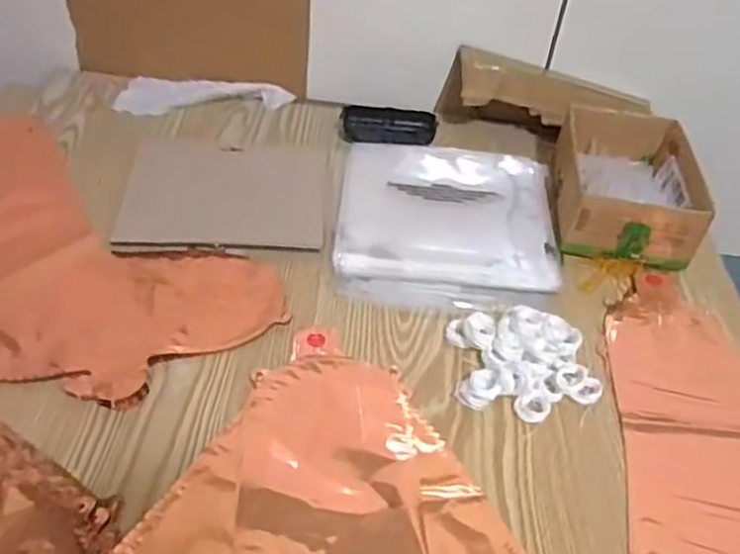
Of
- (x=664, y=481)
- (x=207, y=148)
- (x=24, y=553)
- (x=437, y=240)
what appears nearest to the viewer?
(x=24, y=553)

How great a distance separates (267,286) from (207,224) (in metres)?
0.106

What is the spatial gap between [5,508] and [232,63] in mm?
642

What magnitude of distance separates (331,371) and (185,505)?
0.151 m

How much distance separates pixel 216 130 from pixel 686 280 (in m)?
0.534

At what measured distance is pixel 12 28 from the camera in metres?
1.177

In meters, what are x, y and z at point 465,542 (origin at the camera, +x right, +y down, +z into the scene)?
(0.063, 0.175, 0.448)

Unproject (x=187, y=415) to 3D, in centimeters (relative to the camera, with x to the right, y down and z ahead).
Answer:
(-13.6, 10.3, 50.9)

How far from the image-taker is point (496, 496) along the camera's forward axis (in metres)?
0.477

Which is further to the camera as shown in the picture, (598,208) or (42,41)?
(42,41)

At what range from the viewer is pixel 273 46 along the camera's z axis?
2.925 feet

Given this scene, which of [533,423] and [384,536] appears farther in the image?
[533,423]

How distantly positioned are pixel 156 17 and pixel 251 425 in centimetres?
59.2

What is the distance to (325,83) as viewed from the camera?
34.03 inches

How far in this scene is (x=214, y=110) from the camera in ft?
2.731

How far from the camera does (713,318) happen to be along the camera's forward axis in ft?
2.043

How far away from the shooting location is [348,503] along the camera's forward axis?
18.27 inches

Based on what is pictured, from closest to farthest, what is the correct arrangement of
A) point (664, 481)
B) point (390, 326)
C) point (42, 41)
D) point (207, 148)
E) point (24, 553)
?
1. point (24, 553)
2. point (664, 481)
3. point (390, 326)
4. point (207, 148)
5. point (42, 41)

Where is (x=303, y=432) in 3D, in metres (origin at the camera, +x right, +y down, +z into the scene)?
(-0.049, 0.114, 0.500)

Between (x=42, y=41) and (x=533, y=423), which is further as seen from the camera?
(x=42, y=41)

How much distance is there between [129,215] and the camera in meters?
0.662

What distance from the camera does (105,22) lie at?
0.850m

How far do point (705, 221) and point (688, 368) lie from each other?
0.515ft
